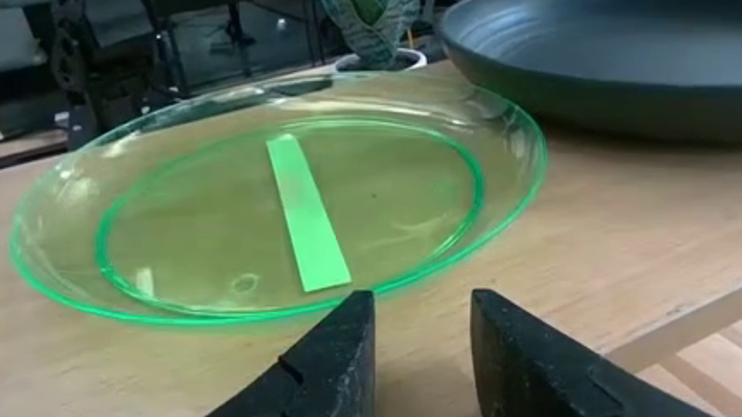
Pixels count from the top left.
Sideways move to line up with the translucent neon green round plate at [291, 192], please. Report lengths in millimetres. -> From here, 39 millimetres to the left.
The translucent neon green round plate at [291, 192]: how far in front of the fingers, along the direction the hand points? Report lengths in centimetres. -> 9.0 centimetres forward.
